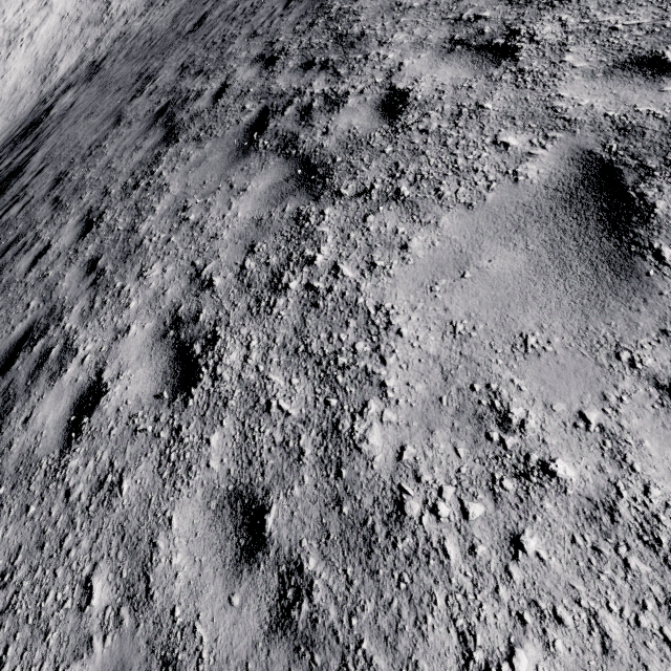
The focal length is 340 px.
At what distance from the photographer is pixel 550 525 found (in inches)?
55.5

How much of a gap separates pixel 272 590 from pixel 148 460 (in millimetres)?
1265

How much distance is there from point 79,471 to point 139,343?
110 cm

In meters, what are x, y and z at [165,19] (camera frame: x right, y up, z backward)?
(-8.01, 14.87, -15.78)

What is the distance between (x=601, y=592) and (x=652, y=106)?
292 centimetres

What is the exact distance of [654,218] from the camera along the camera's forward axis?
6.16 ft

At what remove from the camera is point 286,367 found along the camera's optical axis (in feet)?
7.55

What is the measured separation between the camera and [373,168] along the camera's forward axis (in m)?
3.04

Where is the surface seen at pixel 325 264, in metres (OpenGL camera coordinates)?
(-0.08, 0.56, -2.66)

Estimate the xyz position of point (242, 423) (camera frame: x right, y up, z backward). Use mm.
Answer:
(-609, -575, -2203)

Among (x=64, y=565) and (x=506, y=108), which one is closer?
(x=64, y=565)

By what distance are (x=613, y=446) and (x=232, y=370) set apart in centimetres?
223

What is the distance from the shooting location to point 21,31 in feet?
96.4

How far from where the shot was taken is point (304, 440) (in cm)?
198

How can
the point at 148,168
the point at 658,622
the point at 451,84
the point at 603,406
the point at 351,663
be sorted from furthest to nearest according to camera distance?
the point at 148,168, the point at 451,84, the point at 603,406, the point at 351,663, the point at 658,622

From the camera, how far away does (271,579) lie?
65.7 inches

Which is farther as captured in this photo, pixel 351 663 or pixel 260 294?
pixel 260 294

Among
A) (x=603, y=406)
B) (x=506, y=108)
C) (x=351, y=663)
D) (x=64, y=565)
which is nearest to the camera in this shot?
(x=351, y=663)

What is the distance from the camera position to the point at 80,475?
2498 mm

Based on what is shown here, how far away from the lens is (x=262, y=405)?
222cm

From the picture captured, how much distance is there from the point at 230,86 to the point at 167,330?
5266mm

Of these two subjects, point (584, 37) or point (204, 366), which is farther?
point (584, 37)

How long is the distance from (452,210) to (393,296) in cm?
82
